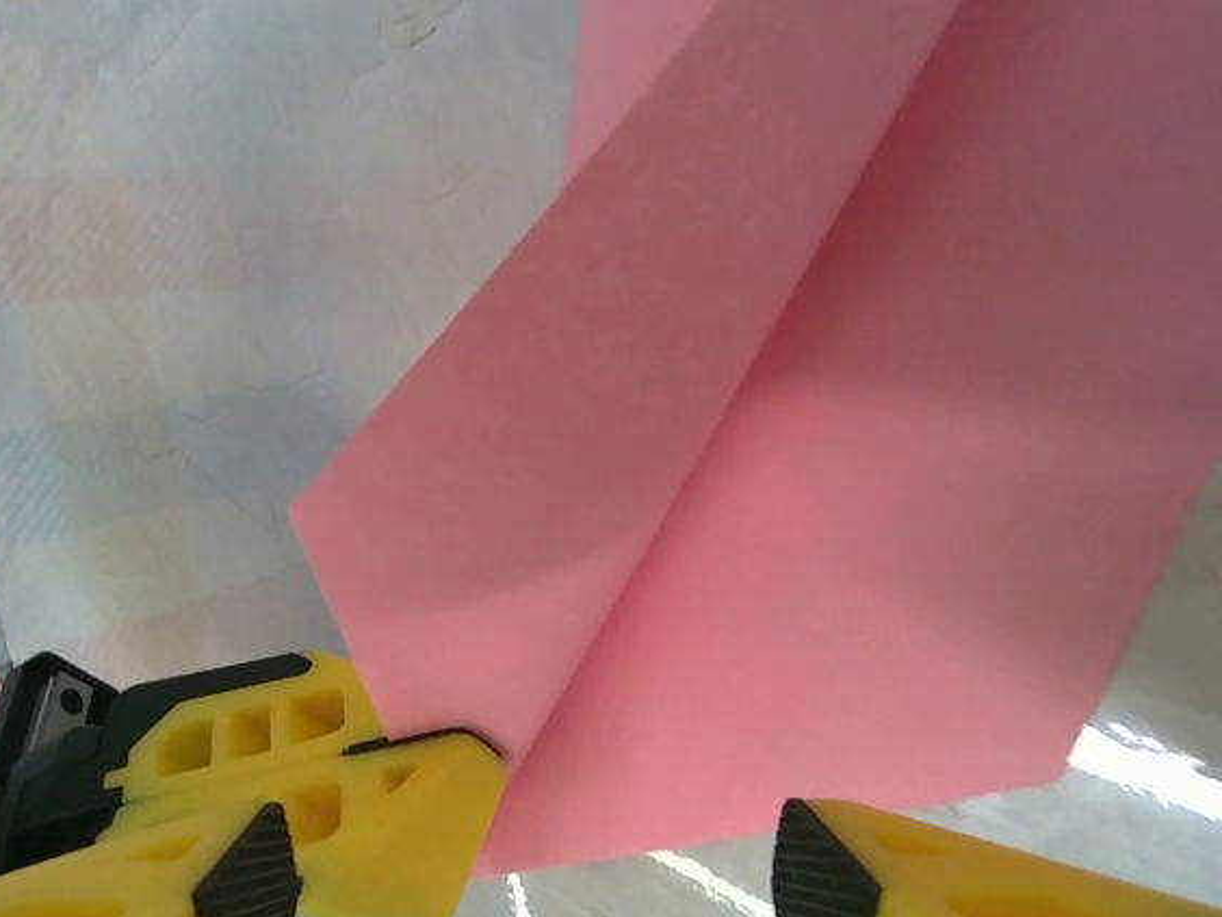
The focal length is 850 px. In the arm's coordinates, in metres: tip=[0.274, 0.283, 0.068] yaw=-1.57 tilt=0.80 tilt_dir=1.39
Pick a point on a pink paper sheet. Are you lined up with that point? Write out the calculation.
Pink paper sheet: at (882, 601)
Going straight down, the gripper lands at: (799, 661)
Gap right in the picture ~ 0.011 m
Gap up in the picture ~ 0.014 m
Picture right, in the arm's axes = (cos(yaw), sin(yaw)) = (cos(-1.57), sin(-1.57)) = (0.001, -1.000)
Picture up, in the arm's axes = (-sin(yaw), cos(yaw)) = (1.000, 0.001)
Move = gap right * picture right + gap up * picture up = 0.011 * (0.001, -1.000) + 0.014 * (1.000, 0.001) = (0.014, -0.011) m
New position = tip + move = (0.274, 0.283) + (0.014, -0.011) = (0.288, 0.272) m
Length of the move = sqrt(0.014**2 + (-0.011)**2) = 0.018 m
Lined up (within 0.02 m)? 0.018 < 0.02, so yes
